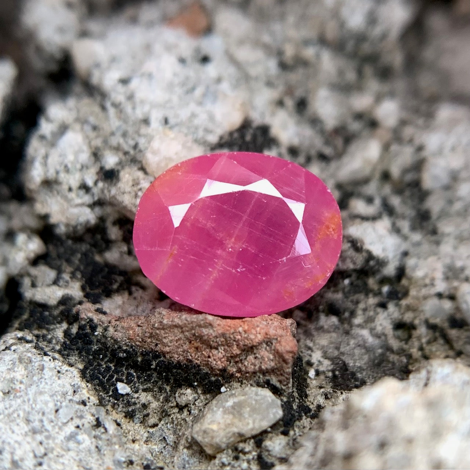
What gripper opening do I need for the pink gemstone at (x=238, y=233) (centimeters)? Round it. 1
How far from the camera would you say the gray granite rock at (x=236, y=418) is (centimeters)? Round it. 4
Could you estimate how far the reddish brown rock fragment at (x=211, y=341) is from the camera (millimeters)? 41
